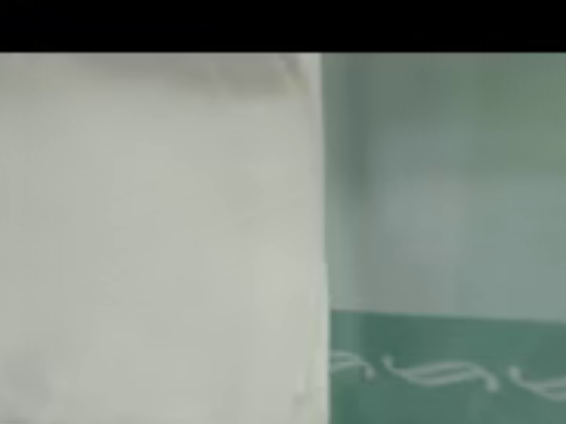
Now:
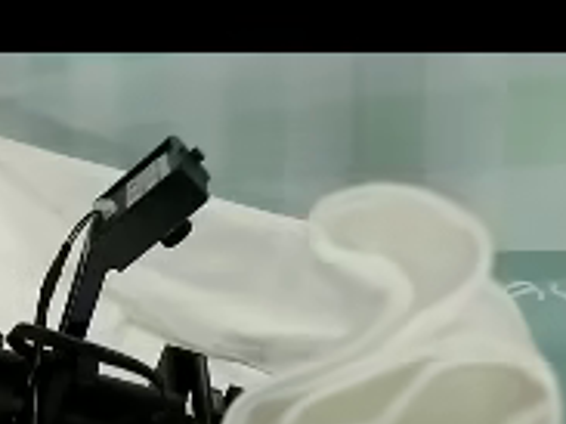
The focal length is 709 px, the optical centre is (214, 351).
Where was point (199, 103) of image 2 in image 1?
out of view
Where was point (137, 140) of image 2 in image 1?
out of view
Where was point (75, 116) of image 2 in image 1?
out of view
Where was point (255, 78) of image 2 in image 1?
out of view
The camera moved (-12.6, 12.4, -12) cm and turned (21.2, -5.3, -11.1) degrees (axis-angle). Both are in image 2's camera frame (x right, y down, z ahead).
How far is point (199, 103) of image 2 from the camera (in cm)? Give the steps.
Match in image 1: out of view, so can't triangulate
Depth ≈ 43.1 cm
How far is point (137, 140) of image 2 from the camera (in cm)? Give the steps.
Match in image 1: out of view, so can't triangulate
Depth ≈ 45.7 cm
